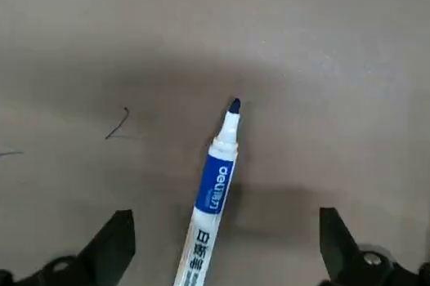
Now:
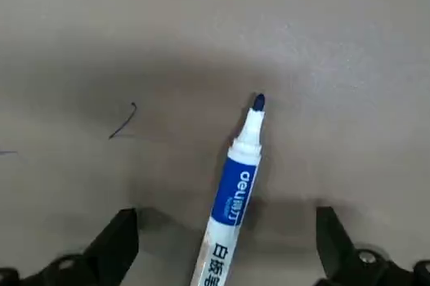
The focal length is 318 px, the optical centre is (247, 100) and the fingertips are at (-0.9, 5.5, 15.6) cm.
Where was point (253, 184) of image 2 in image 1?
[231, 176]
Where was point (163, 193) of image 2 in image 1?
[153, 186]
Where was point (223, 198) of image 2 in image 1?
[205, 189]
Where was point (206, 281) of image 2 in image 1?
[191, 263]
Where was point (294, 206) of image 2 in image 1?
[274, 192]
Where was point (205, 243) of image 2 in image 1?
[191, 229]
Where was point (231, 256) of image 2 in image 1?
[214, 241]
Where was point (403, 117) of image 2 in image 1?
[365, 115]
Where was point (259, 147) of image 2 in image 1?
[236, 145]
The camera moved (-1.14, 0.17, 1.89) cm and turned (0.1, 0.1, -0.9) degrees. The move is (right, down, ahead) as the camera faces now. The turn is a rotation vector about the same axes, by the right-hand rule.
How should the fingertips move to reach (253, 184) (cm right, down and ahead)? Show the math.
Same point in image 1: (231, 176)
Lens distortion: small
Corrected for the turn = (231, 176) rotated by (-0.1, -0.1, 0.9) degrees = (229, 176)
Parallax in x = 229 − 253 = -24 px
Pixels from centre = 229 − 247 = -18 px
Depth = (focal length × move right − pixels from centre × move ahead) ÷ parallax = (318 × (-1.14) − (-18) × 1.89) ÷ (-24) = (-362.52 − (-34.02)) ÷ (-24) = -328.5 ÷ (-24) = 13.7 cm
Right of the camera = (x − centre x) × depth ÷ focal length = (253 − 247) × 13.7 ÷ 318 = 0.3 cm
Down from the camera = (y − centre y) × depth ÷ focal length = (184 − 100) × 13.7 ÷ 318 = 3.6 cm
From the fingertips = (right, down, depth) − fingertips = (0.3, 3.6, 13.7) − (-0.9, 5.5, 15.6) = (1.2, -1.9, -1.9) cm
Between the fingers? no
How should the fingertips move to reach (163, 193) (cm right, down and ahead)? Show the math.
Same point in image 1: (153, 186)
Lens distortion: small
Corrected for the turn = (153, 186) rotated by (-0.1, -0.1, 0.9) degrees = (151, 185)
Parallax in x = 151 − 163 = -12 px
Pixels from centre = 151 − 247 = -96 px
Depth = (focal length × move right − pixels from centre × move ahead) ÷ parallax = (318 × (-1.14) − (-96) × 1.89) ÷ (-12) = (-362.52 − (-181.44)) ÷ (-12) = -181.08 ÷ (-12) = 15.1 cm
Right of the camera = (x − centre x) × depth ÷ focal length = (163 − 247) × 15.1 ÷ 318 = -4.0 cm
Down from the camera = (y − centre y) × depth ÷ focal length = (193 − 100) × 15.1 ÷ 318 = 4.4 cm
From the fingertips = (right, down, depth) − fingertips = (-4.0, 4.4, 15.1) − (-0.9, 5.5, 15.6) = (-3.1, -1.1, -0.5) cm
Between the fingers? maybe
